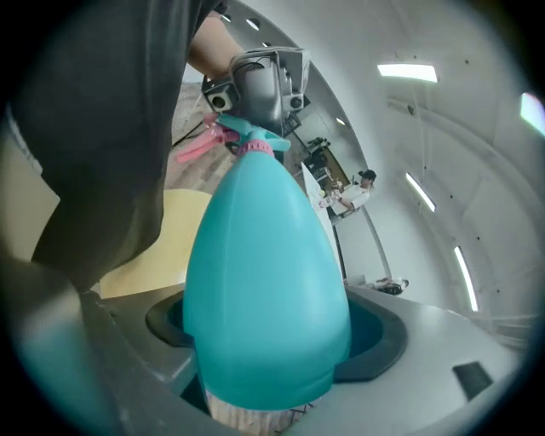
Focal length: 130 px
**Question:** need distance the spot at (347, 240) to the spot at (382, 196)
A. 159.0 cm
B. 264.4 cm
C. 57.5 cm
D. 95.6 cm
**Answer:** B

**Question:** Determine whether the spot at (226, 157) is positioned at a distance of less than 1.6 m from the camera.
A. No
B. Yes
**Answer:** A

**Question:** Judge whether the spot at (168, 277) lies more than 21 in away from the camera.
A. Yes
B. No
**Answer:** B

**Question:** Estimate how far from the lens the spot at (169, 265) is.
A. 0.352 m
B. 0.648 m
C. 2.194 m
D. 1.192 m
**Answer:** A

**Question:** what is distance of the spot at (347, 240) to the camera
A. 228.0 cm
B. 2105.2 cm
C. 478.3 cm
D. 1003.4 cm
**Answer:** C

